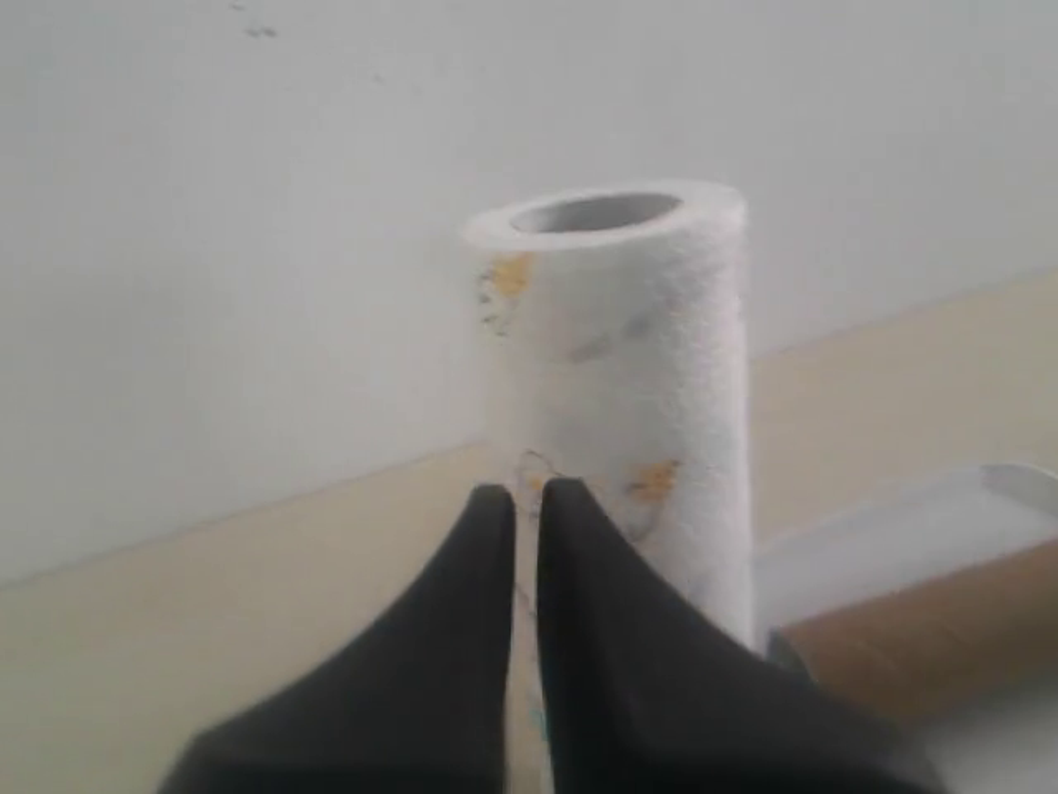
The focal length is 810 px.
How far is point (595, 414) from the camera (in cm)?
21.7
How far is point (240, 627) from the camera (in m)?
0.47
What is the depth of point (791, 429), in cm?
57.8
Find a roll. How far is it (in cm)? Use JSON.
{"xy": [629, 399], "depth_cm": 21.4}
